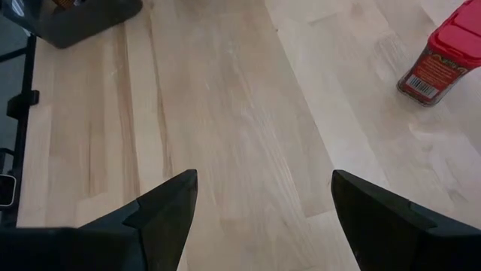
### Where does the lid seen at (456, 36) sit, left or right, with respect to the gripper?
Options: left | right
right

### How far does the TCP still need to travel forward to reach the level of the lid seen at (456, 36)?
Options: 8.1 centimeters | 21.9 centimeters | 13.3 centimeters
13.3 centimeters

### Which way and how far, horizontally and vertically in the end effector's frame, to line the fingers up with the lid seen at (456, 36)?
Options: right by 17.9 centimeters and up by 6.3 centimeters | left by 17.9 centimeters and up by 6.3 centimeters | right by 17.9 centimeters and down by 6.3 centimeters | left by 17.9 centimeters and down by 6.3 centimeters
right by 17.9 centimeters and up by 6.3 centimeters

